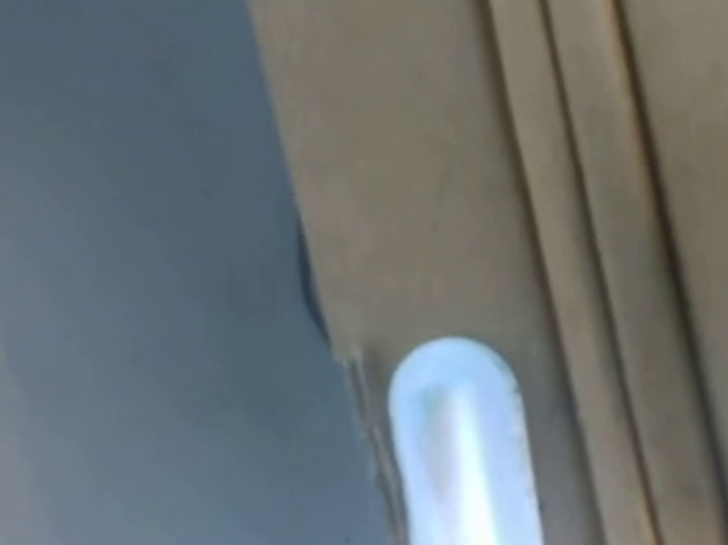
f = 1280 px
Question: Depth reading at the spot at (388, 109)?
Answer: 0.146 meters

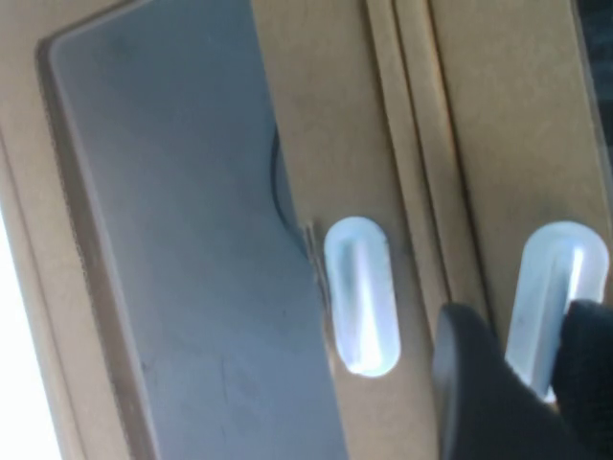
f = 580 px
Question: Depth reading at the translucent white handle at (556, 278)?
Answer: 0.114 meters

